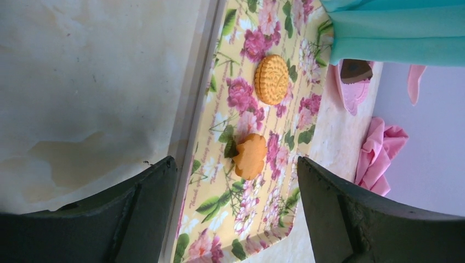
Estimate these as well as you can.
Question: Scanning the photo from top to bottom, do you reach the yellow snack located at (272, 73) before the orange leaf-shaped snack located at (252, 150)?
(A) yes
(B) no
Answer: (A)

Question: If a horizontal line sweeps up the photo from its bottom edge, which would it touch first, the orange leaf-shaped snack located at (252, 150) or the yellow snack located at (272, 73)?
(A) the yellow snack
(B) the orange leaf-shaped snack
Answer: (B)

